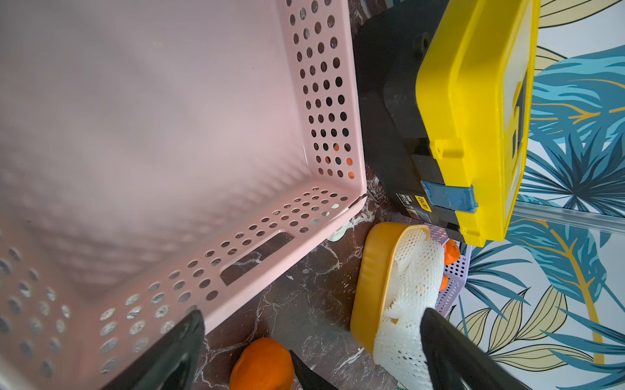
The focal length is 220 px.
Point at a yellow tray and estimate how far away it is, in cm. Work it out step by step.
Location: (385, 236)
Edges: (351, 333), (404, 224)
Size in pixels = √((404 − 351)² + (333 − 224)²) = 121 px
Actual size ≈ 21.8 cm
Distance = focal length × actual size / size in pixels = 220 × 21.8 / 121 = 39.6 cm
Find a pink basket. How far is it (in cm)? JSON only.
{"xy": [181, 144], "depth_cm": 18.5}
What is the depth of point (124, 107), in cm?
15.8
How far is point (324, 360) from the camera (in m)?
0.393
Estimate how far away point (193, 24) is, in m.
0.176
